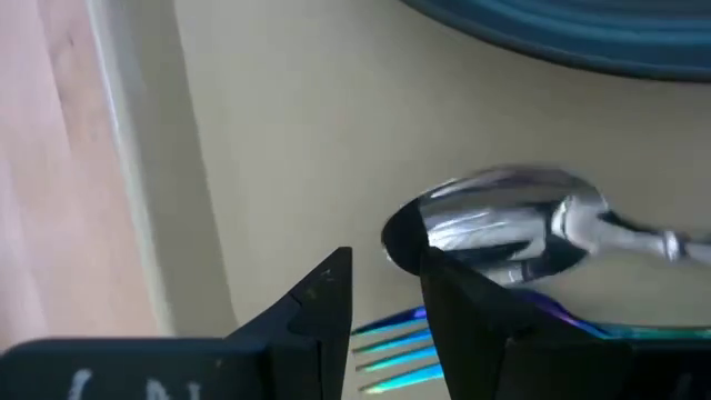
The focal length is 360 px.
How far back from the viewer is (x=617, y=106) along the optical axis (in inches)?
3.90

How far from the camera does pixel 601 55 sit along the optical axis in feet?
0.283

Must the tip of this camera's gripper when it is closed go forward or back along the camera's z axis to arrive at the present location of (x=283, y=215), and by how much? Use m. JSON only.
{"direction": "forward", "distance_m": 0.027}

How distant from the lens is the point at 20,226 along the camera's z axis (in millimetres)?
189

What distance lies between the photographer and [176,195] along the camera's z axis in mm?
133

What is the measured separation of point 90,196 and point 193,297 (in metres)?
0.085

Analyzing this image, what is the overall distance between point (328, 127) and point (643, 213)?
10.0 cm

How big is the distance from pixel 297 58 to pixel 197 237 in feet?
0.250

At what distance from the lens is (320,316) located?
0.212 ft

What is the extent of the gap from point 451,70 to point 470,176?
33mm

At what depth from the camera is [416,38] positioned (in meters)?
0.114

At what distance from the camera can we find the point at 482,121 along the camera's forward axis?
111mm

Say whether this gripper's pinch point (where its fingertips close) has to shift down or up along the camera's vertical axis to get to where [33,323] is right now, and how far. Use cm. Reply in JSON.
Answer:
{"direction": "down", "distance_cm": 4.7}

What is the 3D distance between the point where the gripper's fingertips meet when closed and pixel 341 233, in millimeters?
28

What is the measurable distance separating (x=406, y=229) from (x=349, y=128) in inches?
1.57

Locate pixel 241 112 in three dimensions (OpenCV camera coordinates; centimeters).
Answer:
(-4.5, -3.5, 13.7)

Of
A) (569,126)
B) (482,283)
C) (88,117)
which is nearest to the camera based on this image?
(482,283)

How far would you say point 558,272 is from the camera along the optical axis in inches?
4.46

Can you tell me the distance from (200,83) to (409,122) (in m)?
0.084

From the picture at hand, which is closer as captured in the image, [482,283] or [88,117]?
[482,283]

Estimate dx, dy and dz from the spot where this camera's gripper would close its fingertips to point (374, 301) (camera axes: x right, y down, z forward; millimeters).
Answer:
(-4, 16, 20)

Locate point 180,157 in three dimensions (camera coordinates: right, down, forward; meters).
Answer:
(-0.067, -0.017, 0.135)

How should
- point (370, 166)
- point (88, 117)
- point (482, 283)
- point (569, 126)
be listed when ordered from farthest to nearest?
point (88, 117)
point (370, 166)
point (569, 126)
point (482, 283)

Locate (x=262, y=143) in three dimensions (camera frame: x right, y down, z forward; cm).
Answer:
(-3.6, -2.3, 13.6)

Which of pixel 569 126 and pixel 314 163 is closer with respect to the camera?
pixel 569 126

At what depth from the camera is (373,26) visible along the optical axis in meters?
0.117

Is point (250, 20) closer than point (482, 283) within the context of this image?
No
